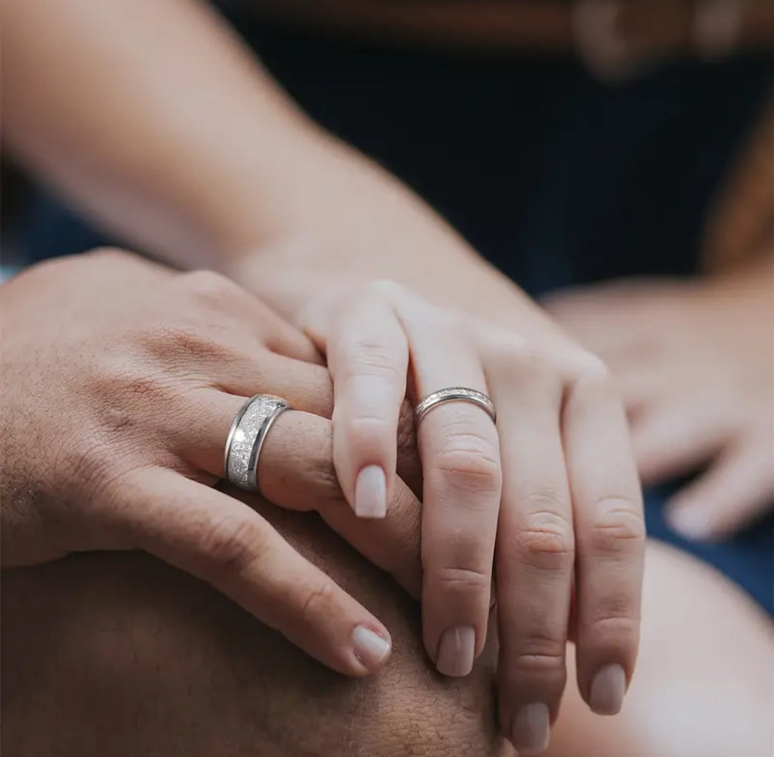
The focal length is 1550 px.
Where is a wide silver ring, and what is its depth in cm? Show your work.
Pixel: (250, 439)
Edge pixels: (234, 484), (266, 394)
Size in pixels = √((266 − 234)² + (484 − 394)²) = 96 px
Physical size ≈ 2.2 cm
Distance = focal length × physical size / size in pixels = 1550 × 2.2 / 96 = 35.5 cm
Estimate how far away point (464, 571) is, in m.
0.35
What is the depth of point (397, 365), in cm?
36.7
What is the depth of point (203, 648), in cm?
35.5
